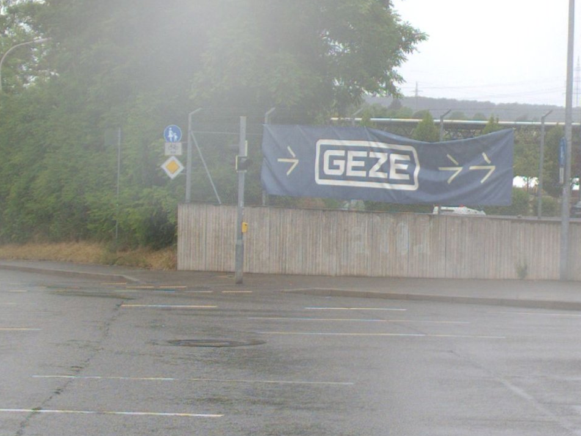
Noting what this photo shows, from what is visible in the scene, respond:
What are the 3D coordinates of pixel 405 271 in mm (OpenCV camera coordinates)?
(2350, 1073, 42484)

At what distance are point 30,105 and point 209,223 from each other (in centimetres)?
2823

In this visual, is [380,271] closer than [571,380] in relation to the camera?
No

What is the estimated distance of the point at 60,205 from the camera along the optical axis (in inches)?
2726

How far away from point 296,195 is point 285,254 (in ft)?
15.1

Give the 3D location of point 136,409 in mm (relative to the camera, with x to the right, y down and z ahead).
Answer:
(-1155, 1427, 15818)

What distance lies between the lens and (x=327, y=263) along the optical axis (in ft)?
145

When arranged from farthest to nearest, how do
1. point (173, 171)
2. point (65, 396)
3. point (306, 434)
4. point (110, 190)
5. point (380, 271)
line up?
1. point (110, 190)
2. point (173, 171)
3. point (380, 271)
4. point (65, 396)
5. point (306, 434)

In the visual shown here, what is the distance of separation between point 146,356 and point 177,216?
31.6 m

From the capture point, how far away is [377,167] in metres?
43.3

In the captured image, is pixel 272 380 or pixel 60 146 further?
pixel 60 146

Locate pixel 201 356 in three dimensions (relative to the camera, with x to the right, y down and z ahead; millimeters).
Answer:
(-908, 1406, 21465)

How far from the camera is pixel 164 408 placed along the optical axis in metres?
15.8

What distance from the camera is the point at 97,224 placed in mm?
63394

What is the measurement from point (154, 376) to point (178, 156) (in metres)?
33.6

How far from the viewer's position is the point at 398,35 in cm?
4880

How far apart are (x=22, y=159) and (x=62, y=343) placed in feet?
170

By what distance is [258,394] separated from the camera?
1714cm

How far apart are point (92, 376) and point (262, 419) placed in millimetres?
4188

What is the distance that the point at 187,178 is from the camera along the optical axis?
52668mm

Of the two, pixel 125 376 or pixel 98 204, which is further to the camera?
pixel 98 204

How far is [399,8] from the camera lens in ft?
171

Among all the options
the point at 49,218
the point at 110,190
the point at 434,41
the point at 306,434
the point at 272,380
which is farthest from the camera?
the point at 49,218
